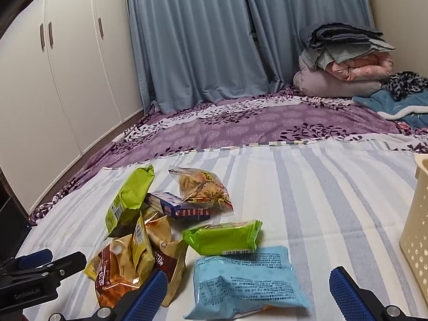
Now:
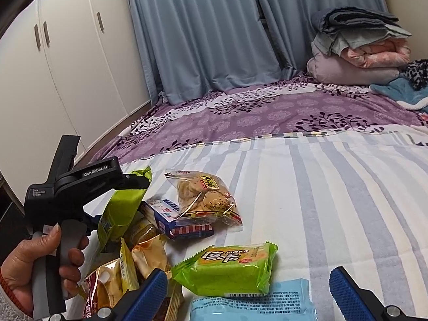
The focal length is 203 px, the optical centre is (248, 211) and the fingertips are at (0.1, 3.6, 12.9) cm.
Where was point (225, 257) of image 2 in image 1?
[222, 227]
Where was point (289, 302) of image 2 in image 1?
[272, 261]
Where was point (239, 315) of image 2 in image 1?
[234, 266]
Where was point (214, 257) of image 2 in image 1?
[213, 227]
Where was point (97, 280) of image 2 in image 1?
[110, 252]
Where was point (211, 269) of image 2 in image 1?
[213, 232]
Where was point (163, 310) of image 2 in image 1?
[171, 269]
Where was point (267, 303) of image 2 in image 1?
[255, 261]
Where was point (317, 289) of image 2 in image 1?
[295, 254]
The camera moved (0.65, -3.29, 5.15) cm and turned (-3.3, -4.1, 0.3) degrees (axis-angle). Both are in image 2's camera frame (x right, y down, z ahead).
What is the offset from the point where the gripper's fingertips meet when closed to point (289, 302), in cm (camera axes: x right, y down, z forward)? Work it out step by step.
In image 1: (272, 261)
Lens distortion: too large to triangulate
Depth ≈ 14.1 cm
Right of the camera ≈ 3.1 cm
Down from the camera ≈ 6.9 cm
Offset = (right, down, depth) - fingertips = (3.1, 6.9, 14.1) - (0.1, 3.6, 12.9) = (3.0, 3.3, 1.2) cm
Between the fingers? no
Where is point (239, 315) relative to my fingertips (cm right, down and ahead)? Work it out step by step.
In image 1: (234, 266)
Lens distortion: too large to triangulate
Depth ≈ 12.6 cm
Right of the camera ≈ -0.6 cm
Down from the camera ≈ 7.1 cm
Offset = (right, down, depth) - fingertips = (-0.6, 7.1, 12.6) - (0.1, 3.6, 12.9) = (-0.7, 3.5, -0.3) cm
Between the fingers? no
